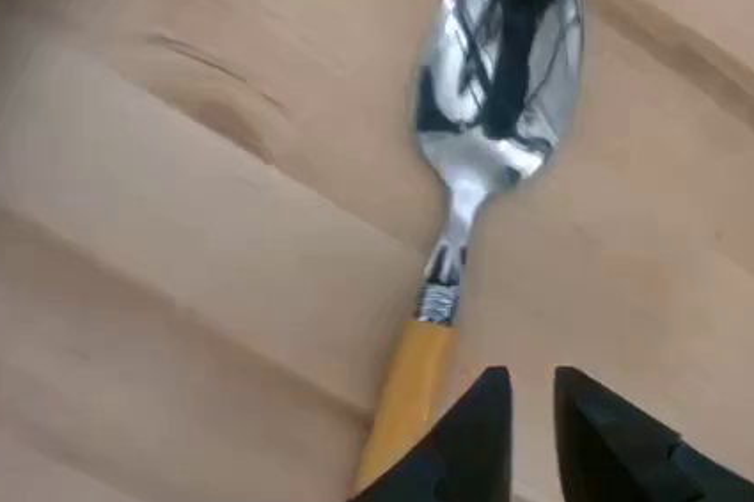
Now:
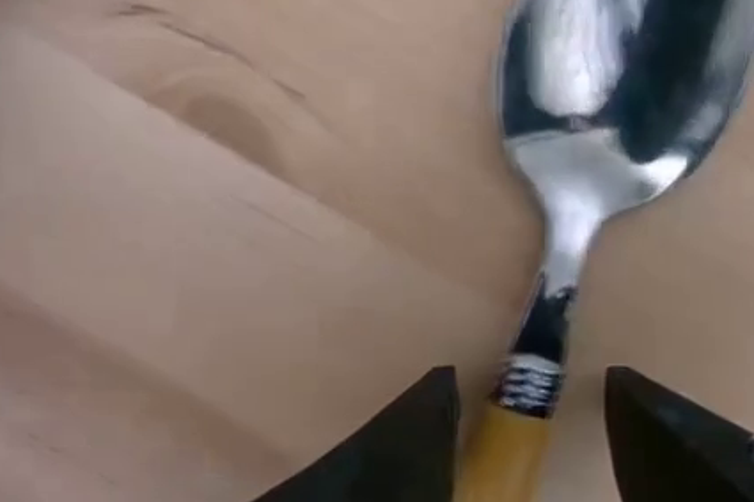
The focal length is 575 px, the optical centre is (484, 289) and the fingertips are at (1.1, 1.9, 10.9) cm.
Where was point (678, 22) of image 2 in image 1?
[525, 63]
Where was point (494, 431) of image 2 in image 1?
[415, 337]
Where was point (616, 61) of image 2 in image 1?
[488, 85]
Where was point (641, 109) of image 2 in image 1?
[510, 120]
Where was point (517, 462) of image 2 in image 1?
[430, 357]
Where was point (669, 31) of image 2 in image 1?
[523, 72]
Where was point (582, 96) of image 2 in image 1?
[469, 110]
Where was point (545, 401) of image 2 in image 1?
[449, 316]
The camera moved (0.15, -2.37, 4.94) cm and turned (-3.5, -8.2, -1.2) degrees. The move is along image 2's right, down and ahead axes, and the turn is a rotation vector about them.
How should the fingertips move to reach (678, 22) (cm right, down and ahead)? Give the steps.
In image 1: (525, 63)
Lens distortion: small
With the camera's turn undone = (525, 63) rotated by (3.5, 8.2, 1.2) degrees = (617, 18)
Shift in x = 617 - 678 = -61 px
Pixels from centre = 617 - 484 = 133 px
Depth = (focal length * move right - pixels from centre * move ahead) / shift = (575 * 0.15 - 133 * 4.94) / (-61) = (86.25 - 657.02) / (-61) = -570.77 / (-61) = 9.4 cm
Right of the camera = (x - centre x) * depth / focal length = (678 - 484) * 9.4 / 575 = 3.2 cm
Down from the camera = (y - centre y) * depth / focal length = (22 - 289) * 9.4 / 575 = -4.4 cm
Offset = (right, down, depth) - fingertips = (3.2, -4.4, 9.4) - (1.1, 1.9, 10.9) = (2.1, -6.3, -1.5) cm
If I closed now, would that point be between the fingertips? no
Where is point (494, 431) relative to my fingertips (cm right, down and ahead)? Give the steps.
In image 1: (415, 337)
Lens distortion: small
With the camera's turn undone = (415, 337) rotated by (3.5, 8.2, 1.2) degrees = (497, 301)
Shift in y = 301 - 431 = -130 px
Pixels from centre = 301 - 289 = 12 px
Depth = (focal length * move down - pixels from centre * move ahead) / shift = (575 * (-2.37) - 12 * 4.94) / (-130) = (-1362.75 - 59.28) / (-130) = -1422.03 / (-130) = 10.9 cm
Right of the camera = (x - centre x) * depth / focal length = (494 - 484) * 10.9 / 575 = 0.2 cm
Down from the camera = (y - centre y) * depth / focal length = (431 - 289) * 10.9 / 575 = 2.7 cm
Offset = (right, down, depth) - fingertips = (0.2, 2.7, 10.9) - (1.1, 1.9, 10.9) = (-0.9, 0.8, 0.0) cm
If I closed now, would that point be between the fingertips? yes
